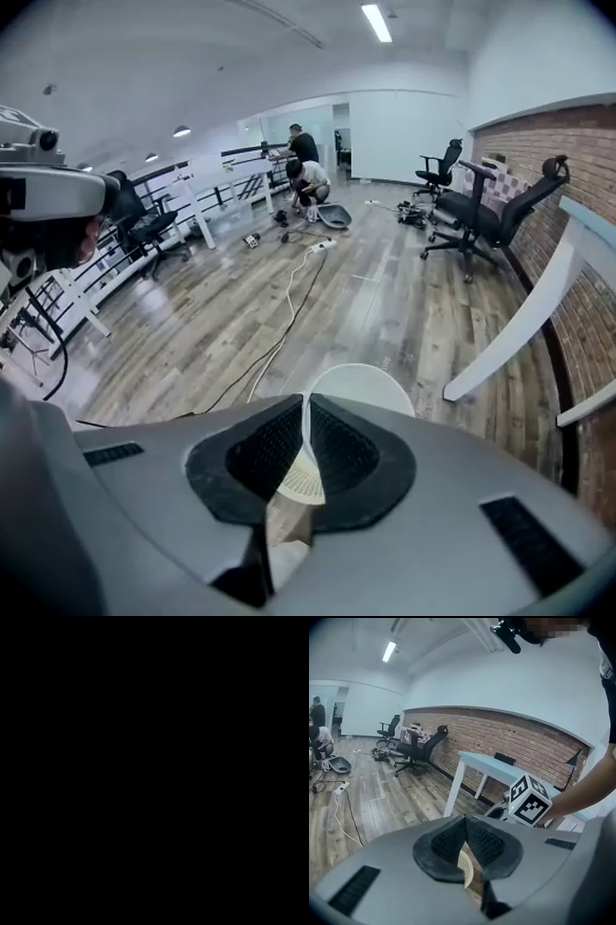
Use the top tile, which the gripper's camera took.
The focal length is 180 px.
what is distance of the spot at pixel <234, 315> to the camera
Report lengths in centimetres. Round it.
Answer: Around 106 centimetres.
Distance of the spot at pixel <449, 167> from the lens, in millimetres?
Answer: Around 1998 millimetres.
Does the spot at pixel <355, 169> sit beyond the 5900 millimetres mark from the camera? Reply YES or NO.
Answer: NO.
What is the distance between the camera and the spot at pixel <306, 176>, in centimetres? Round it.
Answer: Around 190 centimetres.
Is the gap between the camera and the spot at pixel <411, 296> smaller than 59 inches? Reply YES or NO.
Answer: YES.
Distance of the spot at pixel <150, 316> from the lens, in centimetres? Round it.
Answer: Around 115 centimetres.
